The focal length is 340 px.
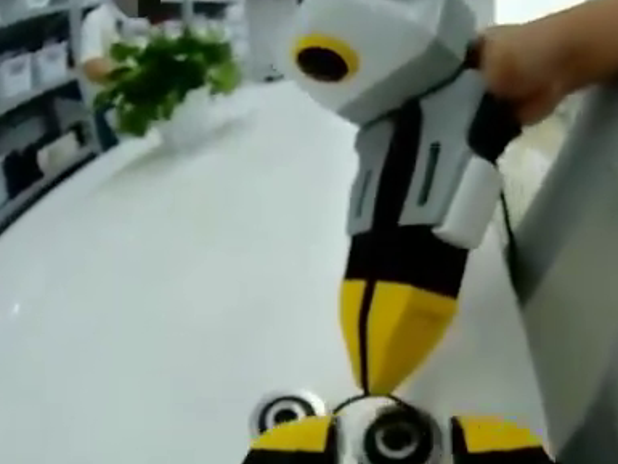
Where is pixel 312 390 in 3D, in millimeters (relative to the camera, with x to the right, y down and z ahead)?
(-1, 90, 181)

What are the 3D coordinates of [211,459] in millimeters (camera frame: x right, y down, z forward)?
(-62, 121, 153)

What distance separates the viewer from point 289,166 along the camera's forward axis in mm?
496

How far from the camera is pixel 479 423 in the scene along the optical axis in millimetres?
83

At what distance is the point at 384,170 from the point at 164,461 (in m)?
0.202

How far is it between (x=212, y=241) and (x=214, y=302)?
0.099 m

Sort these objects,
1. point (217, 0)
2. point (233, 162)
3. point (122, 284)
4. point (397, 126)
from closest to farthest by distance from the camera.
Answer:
point (397, 126) < point (122, 284) < point (233, 162) < point (217, 0)

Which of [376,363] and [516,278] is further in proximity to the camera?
[516,278]

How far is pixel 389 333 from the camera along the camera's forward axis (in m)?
0.117

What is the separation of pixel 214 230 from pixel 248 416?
236 millimetres

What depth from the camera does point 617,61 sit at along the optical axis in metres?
0.127

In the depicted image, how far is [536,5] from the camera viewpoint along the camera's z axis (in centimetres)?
316.7

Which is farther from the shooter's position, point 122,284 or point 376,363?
point 122,284

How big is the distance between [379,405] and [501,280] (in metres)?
0.133

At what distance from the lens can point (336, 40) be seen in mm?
118

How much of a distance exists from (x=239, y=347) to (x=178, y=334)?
0.058 m

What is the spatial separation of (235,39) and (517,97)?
4504 mm

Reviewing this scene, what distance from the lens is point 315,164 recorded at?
0.485 m

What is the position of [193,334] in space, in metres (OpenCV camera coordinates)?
(-0.091, 0.074, 0.241)

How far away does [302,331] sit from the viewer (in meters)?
0.223

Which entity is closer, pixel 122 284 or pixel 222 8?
pixel 122 284

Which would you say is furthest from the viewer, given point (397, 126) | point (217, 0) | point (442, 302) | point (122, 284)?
point (217, 0)

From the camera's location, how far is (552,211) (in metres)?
0.209
